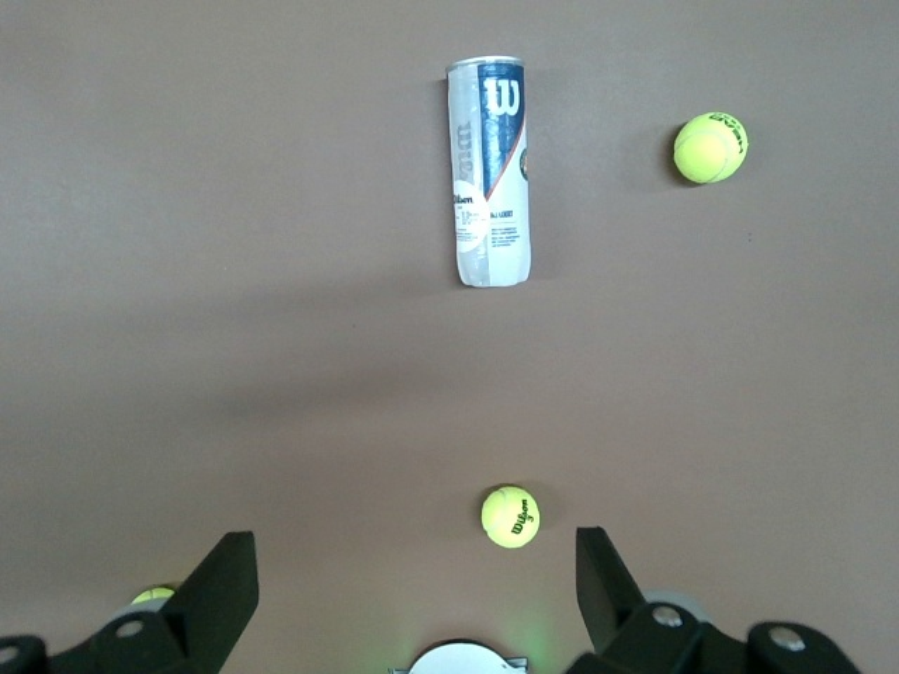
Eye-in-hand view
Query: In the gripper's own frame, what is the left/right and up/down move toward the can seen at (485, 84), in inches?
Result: 1.7 in right / 9.8 in up.
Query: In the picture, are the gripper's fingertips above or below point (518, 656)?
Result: Above.
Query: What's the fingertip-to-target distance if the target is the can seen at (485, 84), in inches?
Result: 17.2 in.
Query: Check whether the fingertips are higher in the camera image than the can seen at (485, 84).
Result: No.
